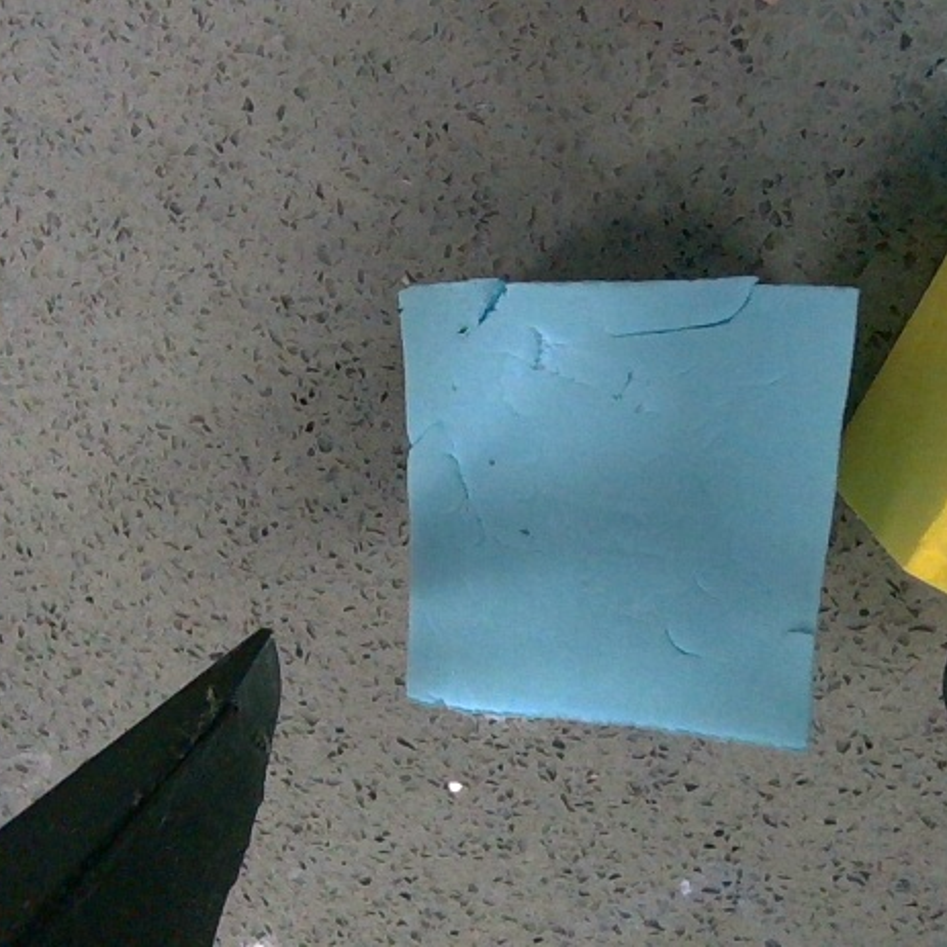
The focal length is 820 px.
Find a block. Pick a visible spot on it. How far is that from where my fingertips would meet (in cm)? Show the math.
Where the fingertips would meet: pixel (590, 649), depth ≈ 10.0 cm
Block: pixel (622, 457), depth ≈ 9.9 cm
Ahead = object depth - fingertip depth = 9.9 - 10.0 = -0.1 cm
Right of the fingertips ≈ 0.4 cm
Down from the fingertips ≈ -2.4 cm
Distance = √(ahead² + right² + down²) = √((-0.1)² + 0.4² + (-2.4)²) = 2.4 cm
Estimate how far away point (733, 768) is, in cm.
16.5
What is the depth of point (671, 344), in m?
0.097
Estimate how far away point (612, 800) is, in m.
0.171
